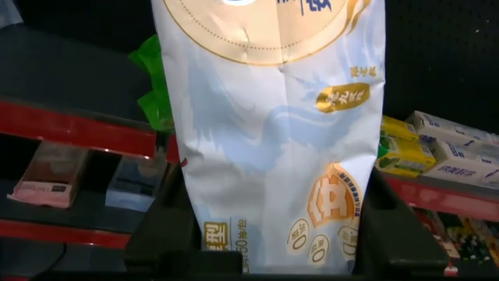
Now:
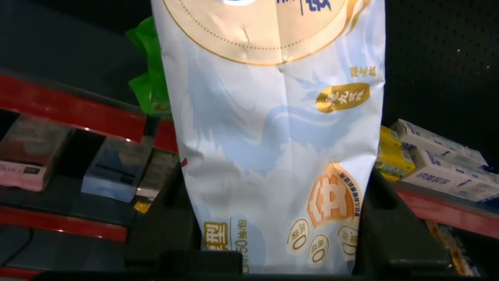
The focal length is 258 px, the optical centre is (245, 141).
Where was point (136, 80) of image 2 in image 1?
[143, 98]
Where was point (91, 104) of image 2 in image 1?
[104, 125]
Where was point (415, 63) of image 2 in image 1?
[428, 50]
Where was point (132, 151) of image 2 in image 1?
[149, 162]
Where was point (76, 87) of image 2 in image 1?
[89, 110]
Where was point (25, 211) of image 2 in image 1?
[56, 228]
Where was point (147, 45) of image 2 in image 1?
[150, 65]
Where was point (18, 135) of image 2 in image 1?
[44, 156]
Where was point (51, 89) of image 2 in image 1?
[67, 114]
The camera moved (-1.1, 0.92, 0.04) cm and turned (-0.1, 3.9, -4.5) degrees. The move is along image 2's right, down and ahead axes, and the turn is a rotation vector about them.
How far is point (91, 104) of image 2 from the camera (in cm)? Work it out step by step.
Match in image 1: (104, 125)
Lens distortion: small
Without the rotation = (104, 125) rotated by (0.1, -3.9, 4.5) degrees = (82, 112)
Shift in x = 82 - 91 = -9 px, too small to triangulate
Estimated depth: about 30.9 cm
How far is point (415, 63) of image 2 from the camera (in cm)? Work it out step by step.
Match in image 1: (428, 50)
Lens distortion: small
Without the rotation = (428, 50) rotated by (0.1, -3.9, 4.5) degrees = (409, 67)
Shift in x = 409 - 415 = -6 px, too small to triangulate
Estimated depth: about 57.9 cm
